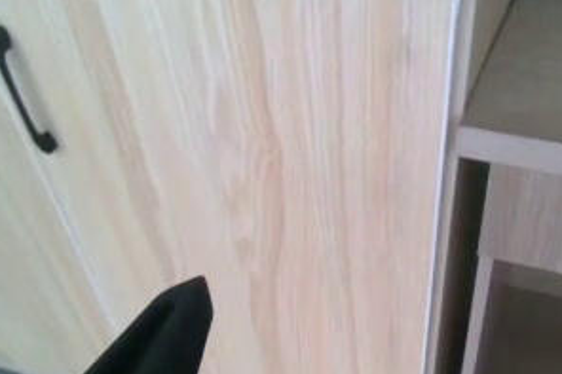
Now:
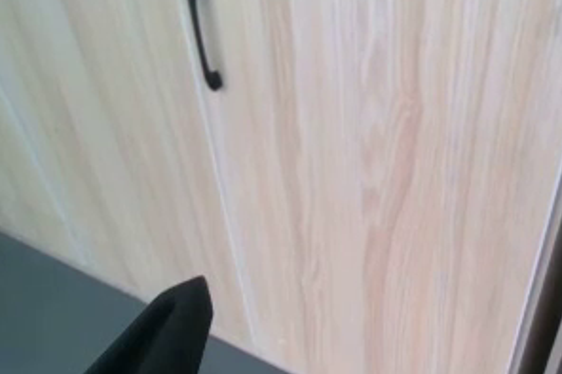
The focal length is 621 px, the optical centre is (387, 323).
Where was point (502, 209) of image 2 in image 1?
[384, 246]
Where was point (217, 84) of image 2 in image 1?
[50, 146]
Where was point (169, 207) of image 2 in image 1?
[28, 278]
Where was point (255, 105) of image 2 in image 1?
[98, 164]
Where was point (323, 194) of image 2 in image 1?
[194, 249]
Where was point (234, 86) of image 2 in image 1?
[70, 147]
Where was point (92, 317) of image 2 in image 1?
out of view
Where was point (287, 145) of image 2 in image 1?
[143, 202]
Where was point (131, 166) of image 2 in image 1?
out of view
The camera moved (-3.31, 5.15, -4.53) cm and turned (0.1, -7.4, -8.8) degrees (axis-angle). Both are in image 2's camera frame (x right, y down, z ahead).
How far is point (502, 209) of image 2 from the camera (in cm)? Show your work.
Match in image 1: (384, 246)
Lens distortion: small
With the camera's turn undone = (384, 246) rotated by (-0.1, 7.4, 8.8) degrees = (476, 253)
Shift in y = 253 − 209 = 44 px
Pixels from centre = 253 − 323 = -70 px
Depth = (focal length × move down − pixels from centre × move ahead) / shift = (621 × 5.15 − (-70) × (-4.53)) / 44 = (3198.15 − 317.1) / 44 = 2881.05 / 44 = 65.5 cm
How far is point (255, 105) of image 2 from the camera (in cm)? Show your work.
Match in image 1: (98, 164)
Lens distortion: small
With the camera's turn undone = (98, 164) rotated by (-0.1, 7.4, 8.8) degrees = (216, 138)
Shift in x = 216 − 255 = -39 px
Pixels from centre = 216 − 387 = -171 px
Depth = (focal length × move right − pixels from centre × move ahead) / shift = (621 × (-3.31) − (-171) × (-4.53)) / (-39) = (-2055.51 − 774.63) / (-39) = -2830.14 / (-39) = 72.6 cm
